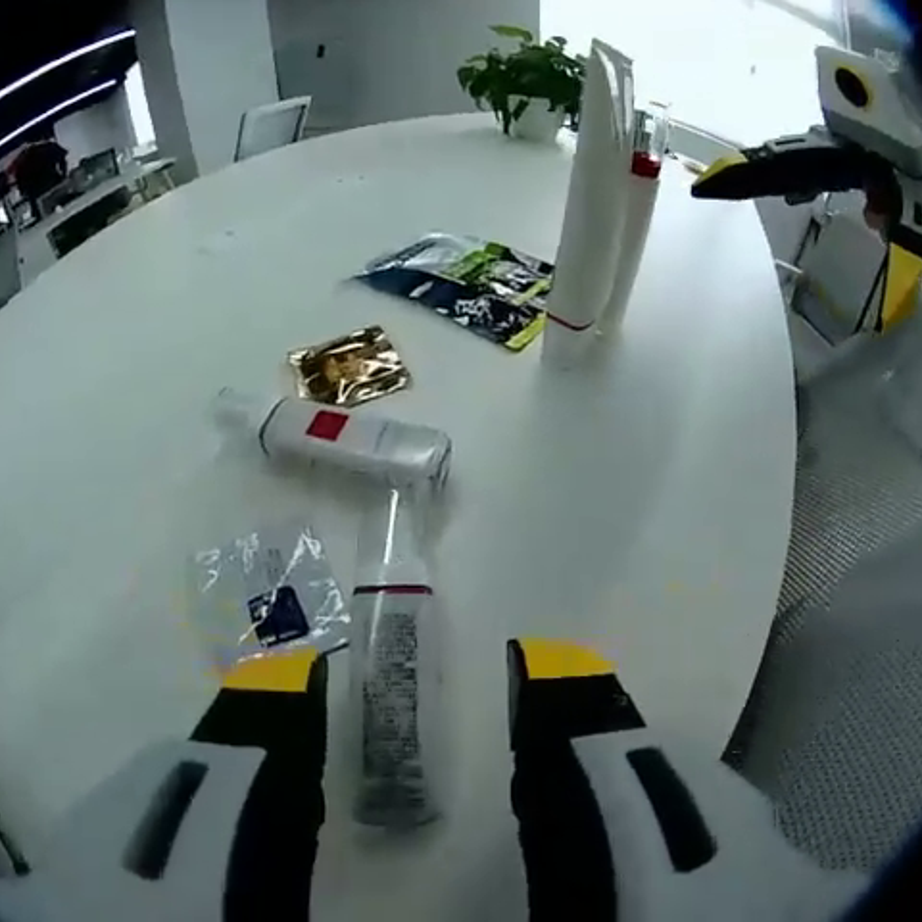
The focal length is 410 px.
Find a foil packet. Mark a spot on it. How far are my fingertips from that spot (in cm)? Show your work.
Where the fingertips would meet: at (407, 616), depth ≈ 12.4 cm
Foil packet: at (354, 369), depth ≈ 23.5 cm
Forward = object depth - fingertip depth = 23.5 - 12.4 = 11.1 cm
Right of the fingertips ≈ -3.3 cm
Down from the fingertips ≈ -10.4 cm
Distance = √(forward² + right² + down²) = √(11.1² + (-3.3)² + (-10.4)²) = 15.6 cm
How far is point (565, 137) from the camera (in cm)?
83.8
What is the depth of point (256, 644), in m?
0.145
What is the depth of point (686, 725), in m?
0.113
